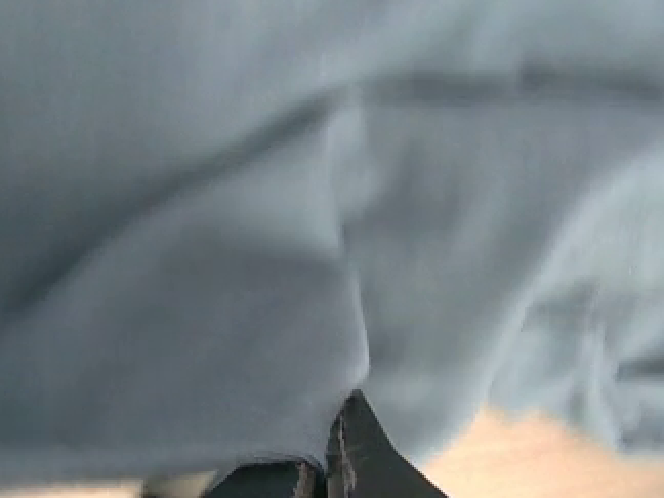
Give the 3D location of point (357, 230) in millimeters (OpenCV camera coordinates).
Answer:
(6, -4, 177)

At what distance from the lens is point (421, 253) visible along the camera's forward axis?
0.180 m

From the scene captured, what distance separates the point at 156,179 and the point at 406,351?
0.070m

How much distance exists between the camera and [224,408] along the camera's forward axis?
14.6 cm

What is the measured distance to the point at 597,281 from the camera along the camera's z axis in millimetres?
210

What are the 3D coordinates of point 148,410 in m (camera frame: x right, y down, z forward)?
(-0.034, 0.030, 0.150)

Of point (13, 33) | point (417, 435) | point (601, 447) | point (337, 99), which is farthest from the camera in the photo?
point (601, 447)

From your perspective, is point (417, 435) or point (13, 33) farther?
point (417, 435)

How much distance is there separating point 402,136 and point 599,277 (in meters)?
0.072

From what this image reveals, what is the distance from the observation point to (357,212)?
0.175 meters

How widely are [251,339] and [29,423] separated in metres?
0.044

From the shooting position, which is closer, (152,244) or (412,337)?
(152,244)

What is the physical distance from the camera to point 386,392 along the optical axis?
0.622 feet

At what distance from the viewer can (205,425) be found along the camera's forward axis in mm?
146

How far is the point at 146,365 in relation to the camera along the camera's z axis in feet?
0.500

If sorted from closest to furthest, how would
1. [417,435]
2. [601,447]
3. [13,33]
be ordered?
1. [13,33]
2. [417,435]
3. [601,447]

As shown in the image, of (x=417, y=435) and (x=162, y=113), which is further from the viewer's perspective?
(x=417, y=435)

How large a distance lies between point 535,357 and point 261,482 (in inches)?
5.29

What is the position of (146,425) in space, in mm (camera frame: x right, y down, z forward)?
(-35, 33, 149)

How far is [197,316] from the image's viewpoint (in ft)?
0.511

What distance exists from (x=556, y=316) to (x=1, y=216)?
136mm

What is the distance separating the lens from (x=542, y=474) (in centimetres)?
26.2
